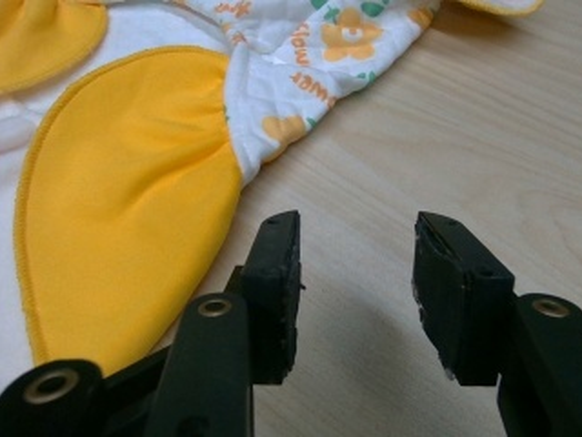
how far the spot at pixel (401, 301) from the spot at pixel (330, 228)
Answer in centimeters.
3.4 cm
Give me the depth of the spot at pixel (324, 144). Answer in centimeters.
15.7 cm
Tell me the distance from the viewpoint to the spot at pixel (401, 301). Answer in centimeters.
12.3 cm
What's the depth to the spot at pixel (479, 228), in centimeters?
13.5 cm
